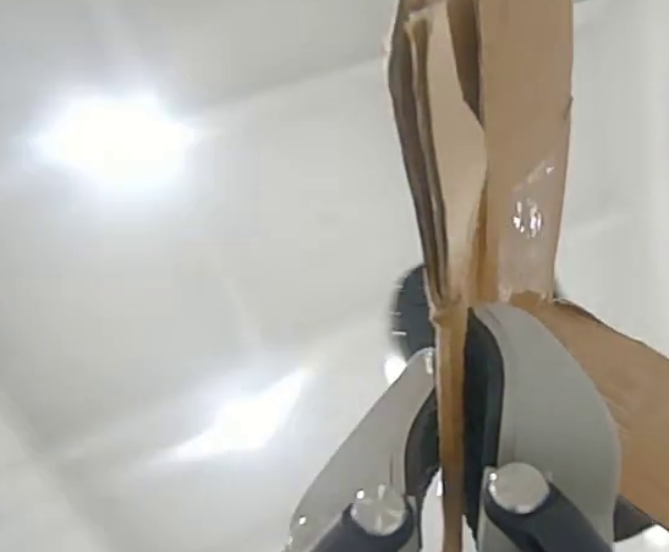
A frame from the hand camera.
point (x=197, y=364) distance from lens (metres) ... 3.8
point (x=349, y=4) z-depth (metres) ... 3.3
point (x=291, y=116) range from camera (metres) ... 3.5
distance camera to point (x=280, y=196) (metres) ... 3.6
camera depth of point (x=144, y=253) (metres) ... 3.5
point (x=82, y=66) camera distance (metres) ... 3.2
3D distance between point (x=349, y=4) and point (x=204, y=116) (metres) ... 1.0
